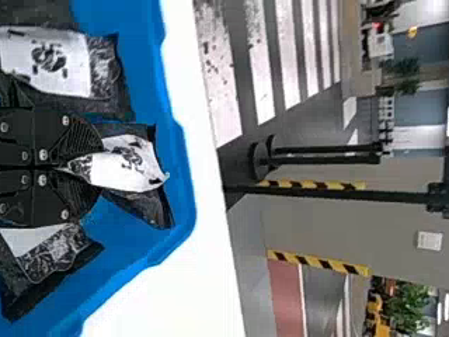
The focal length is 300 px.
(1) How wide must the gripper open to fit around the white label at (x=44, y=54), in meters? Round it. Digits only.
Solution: 0.07
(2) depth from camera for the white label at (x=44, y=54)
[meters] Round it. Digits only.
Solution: 0.23
